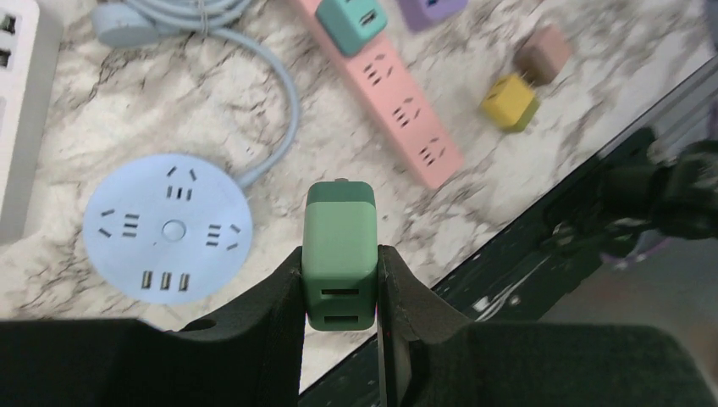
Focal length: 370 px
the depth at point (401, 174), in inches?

~13.7in

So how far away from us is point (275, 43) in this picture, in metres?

~0.293m

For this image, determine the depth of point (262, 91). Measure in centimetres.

~29.4cm

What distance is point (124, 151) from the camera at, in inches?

~10.4in

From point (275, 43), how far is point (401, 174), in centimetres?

~15.6cm

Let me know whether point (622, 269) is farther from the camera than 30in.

no

